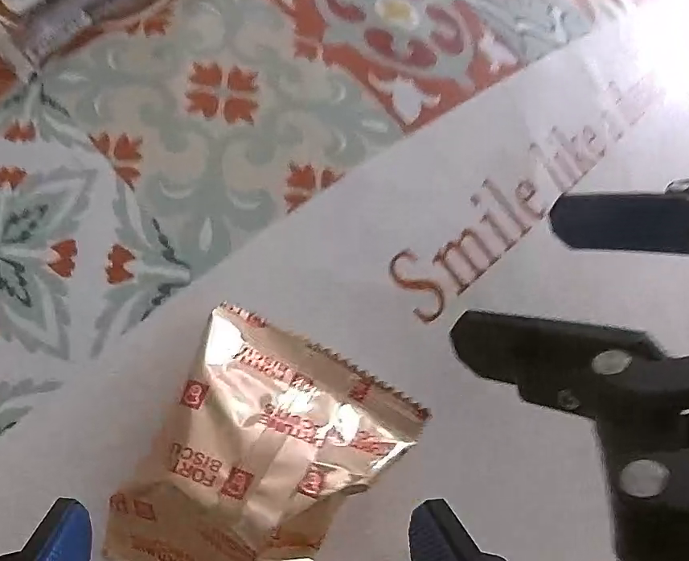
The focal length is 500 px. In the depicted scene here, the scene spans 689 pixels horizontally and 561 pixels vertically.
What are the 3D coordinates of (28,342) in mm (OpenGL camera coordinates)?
(-92, -15, -122)

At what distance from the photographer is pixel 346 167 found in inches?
6.60

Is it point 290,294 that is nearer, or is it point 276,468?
point 276,468

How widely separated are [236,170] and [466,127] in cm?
9.4

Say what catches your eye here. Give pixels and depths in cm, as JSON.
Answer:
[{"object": "snack packet", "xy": [264, 464], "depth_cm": 10.5}]

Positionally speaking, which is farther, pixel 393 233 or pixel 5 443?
pixel 393 233

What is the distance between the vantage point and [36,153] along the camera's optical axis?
0.449 feet

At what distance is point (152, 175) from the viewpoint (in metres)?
0.15

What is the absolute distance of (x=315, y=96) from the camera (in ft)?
0.56

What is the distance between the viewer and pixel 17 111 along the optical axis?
138 mm

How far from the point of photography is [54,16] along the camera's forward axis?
0.14 metres

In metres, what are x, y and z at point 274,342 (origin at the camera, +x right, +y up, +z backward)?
(-0.019, -0.017, -0.133)

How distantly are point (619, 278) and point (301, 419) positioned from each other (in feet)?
0.54

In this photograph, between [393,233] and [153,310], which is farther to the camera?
[393,233]

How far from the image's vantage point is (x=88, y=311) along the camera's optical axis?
130 millimetres

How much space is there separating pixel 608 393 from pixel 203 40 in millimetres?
169

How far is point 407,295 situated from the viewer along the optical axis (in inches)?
6.38

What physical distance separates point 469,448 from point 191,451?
0.312ft
